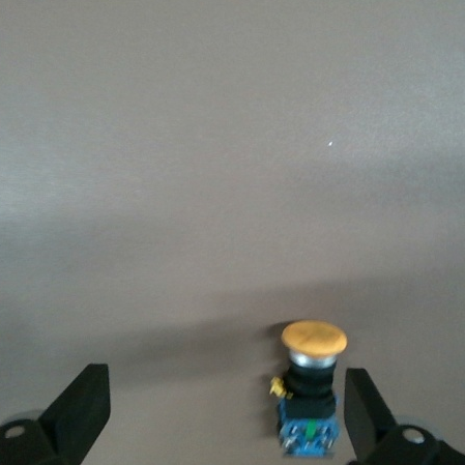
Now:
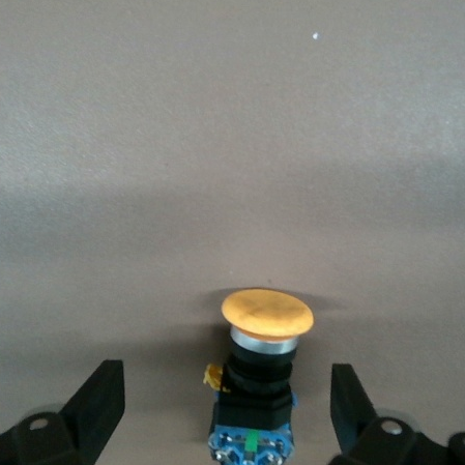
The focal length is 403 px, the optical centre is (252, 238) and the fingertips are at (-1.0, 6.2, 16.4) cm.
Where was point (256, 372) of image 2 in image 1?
[310, 381]
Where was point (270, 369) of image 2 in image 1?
[319, 378]
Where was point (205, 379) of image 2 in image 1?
[272, 388]
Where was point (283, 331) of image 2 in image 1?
[327, 351]
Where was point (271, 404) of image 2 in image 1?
[321, 402]
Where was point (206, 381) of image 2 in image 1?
[272, 390]
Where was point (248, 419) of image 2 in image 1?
[306, 414]
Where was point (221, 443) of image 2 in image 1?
[288, 434]
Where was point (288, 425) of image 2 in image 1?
[334, 416]
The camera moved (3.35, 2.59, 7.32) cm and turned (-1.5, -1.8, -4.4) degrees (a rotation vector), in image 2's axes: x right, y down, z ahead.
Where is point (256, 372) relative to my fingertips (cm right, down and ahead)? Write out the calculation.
Match in image 1: (310, 381)
Lens distortion: small
With the camera's turn undone = (310, 381) rotated by (1.5, 1.8, 4.4) degrees = (312, 374)
Parallax in x = 312 - 256 = 56 px
Pixels from centre = 312 - 252 = 60 px
Depth = (focal length × move right - pixels from centre × move ahead) / parallax = (403 × 3.35 - 60 × 7.32) / 56 = (1350.05 - 439.2) / 56 = 910.85 / 56 = 16.3 cm
Right of the camera = (x - centre x) × depth / focal length = (256 - 252) × 16.3 / 403 = 0.2 cm
Down from the camera = (y - centre y) × depth / focal length = (372 - 238) × 16.3 / 403 = 5.4 cm
Offset = (right, down, depth) - fingertips = (0.2, 5.4, 16.3) - (-1.0, 6.2, 16.4) = (1.2, -0.8, -0.1) cm
Is that point where the fingertips would close? yes
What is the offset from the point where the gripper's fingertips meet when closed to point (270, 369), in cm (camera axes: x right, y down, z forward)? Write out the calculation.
Match in image 1: (319, 378)
Lens distortion: small
With the camera's turn undone = (319, 378) rotated by (1.5, 1.8, 4.4) degrees = (321, 372)
Parallax in x = 321 - 270 = 51 px
Pixels from centre = 321 - 252 = 69 px
Depth = (focal length × move right - pixels from centre × move ahead) / parallax = (403 × 3.35 - 69 × 7.32) / 51 = (1350.05 - 505.08) / 51 = 844.97 / 51 = 16.6 cm
Right of the camera = (x - centre x) × depth / focal length = (270 - 252) × 16.6 / 403 = 0.7 cm
Down from the camera = (y - centre y) × depth / focal length = (369 - 238) × 16.6 / 403 = 5.4 cm
Offset = (right, down, depth) - fingertips = (0.7, 5.4, 16.6) - (-1.0, 6.2, 16.4) = (1.7, -0.8, 0.2) cm
Is that point where the fingertips would close? yes
